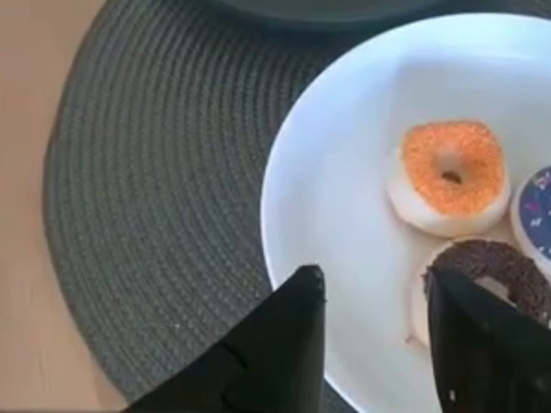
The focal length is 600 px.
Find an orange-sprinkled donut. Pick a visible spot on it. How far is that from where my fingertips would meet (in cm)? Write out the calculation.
Where the fingertips would meet: at (383, 307), depth ~ 10.9 cm
Orange-sprinkled donut: at (448, 187), depth ~ 22.8 cm
Forward = object depth - fingertip depth = 22.8 - 10.9 = 11.9 cm
Right of the fingertips ~ 3.7 cm
Down from the fingertips ~ -2.6 cm
Total distance = sqrt(forward**2 + right**2 + down**2) = sqrt(11.9**2 + 3.7**2 + (-2.6)**2) = 12.7 cm
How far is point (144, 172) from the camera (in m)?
0.261
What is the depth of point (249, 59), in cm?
29.1
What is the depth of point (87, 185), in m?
0.258
